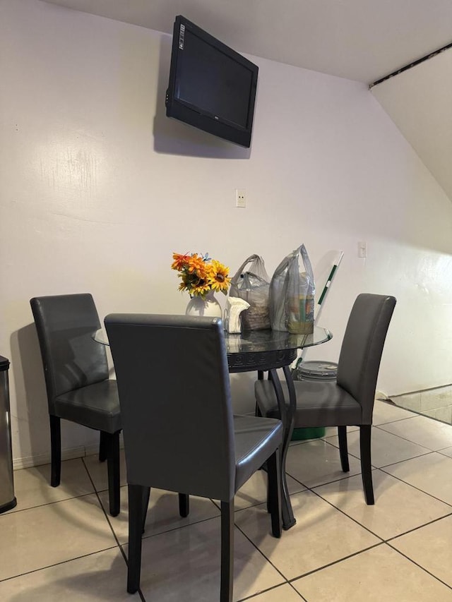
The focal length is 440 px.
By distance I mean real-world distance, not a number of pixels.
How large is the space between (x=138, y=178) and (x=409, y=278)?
97.2 inches

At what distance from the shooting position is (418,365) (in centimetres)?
392

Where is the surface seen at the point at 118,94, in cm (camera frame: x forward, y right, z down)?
(251, -62, -118)

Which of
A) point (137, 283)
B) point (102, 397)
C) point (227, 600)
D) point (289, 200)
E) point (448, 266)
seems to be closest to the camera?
point (227, 600)

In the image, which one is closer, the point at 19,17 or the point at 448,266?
the point at 19,17

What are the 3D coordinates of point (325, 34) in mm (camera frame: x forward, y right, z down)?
(2623, 591, -1591)

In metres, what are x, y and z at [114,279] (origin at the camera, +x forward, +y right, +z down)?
(2.58, -0.65, -0.13)

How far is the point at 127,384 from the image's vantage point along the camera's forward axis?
1361mm

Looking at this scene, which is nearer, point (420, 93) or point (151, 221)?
point (151, 221)

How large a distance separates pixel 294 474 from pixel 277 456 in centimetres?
69

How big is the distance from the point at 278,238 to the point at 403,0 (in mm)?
1484

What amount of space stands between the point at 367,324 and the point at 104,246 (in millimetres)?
1505

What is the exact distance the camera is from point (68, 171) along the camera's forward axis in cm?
242

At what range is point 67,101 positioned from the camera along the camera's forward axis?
2396mm

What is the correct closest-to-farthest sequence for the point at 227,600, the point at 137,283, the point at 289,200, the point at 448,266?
the point at 227,600
the point at 137,283
the point at 289,200
the point at 448,266

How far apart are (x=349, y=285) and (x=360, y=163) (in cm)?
95

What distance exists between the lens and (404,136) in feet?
11.8

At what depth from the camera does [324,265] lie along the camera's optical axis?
3305 millimetres

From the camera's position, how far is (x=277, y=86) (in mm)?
3008

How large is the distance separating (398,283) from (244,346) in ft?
8.28

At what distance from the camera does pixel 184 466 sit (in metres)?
1.35

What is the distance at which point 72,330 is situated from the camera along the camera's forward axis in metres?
2.27

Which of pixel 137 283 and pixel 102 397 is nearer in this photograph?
pixel 102 397
